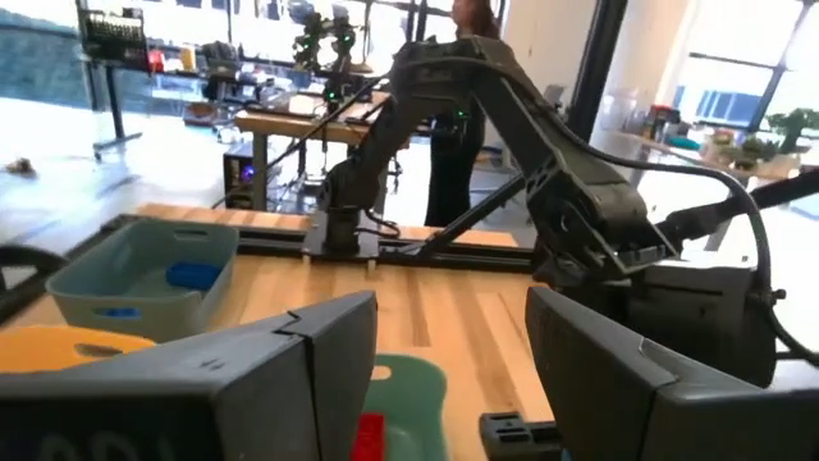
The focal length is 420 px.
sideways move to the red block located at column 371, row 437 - left 4.8 cm
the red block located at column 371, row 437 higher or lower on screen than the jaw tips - lower
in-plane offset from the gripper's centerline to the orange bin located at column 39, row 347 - left 33.6 cm, down 15.8 cm
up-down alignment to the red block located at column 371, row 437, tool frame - down 23.6 cm
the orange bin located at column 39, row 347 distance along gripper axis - 20.3 cm
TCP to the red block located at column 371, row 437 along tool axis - 18.4 cm
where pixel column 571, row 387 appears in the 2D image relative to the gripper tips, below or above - below
